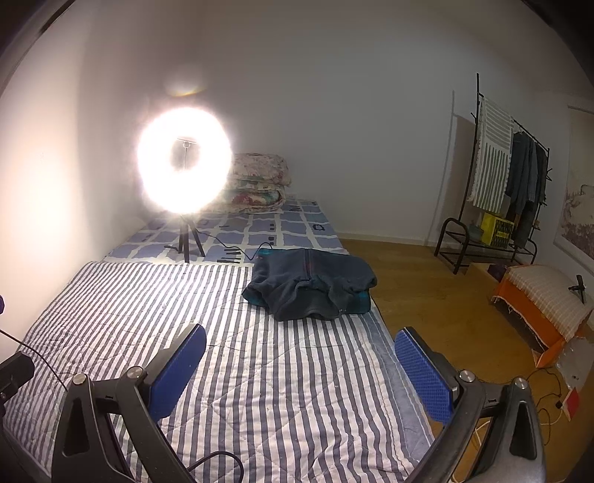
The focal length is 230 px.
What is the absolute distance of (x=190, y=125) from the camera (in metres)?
0.50

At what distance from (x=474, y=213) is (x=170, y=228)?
2.52 meters

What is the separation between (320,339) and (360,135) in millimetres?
1775

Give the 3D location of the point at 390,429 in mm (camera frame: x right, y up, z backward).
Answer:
(152, -279, -267)

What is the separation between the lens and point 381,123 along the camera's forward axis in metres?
1.64

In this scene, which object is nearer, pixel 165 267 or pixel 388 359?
pixel 388 359

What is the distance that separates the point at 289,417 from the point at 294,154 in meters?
1.76

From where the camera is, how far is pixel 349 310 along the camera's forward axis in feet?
1.73

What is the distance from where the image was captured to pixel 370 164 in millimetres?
1794

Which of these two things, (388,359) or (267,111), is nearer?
(388,359)

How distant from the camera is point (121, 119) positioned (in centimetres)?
62.4

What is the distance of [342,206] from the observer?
192.5 cm

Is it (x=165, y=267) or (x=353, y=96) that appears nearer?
(x=165, y=267)

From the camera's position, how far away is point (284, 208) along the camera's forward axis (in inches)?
53.55

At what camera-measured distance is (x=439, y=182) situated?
191.6 cm

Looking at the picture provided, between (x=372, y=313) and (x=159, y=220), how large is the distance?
1.07 metres

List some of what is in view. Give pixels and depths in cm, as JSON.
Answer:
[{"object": "dark blue garment", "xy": [312, 284], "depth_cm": 51.5}, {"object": "small tripod", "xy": [184, 238], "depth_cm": 66.4}, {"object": "wooden floor", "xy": [446, 316], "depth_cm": 105.8}]

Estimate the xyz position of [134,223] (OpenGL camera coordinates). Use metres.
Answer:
(-0.791, 0.162, -0.910)
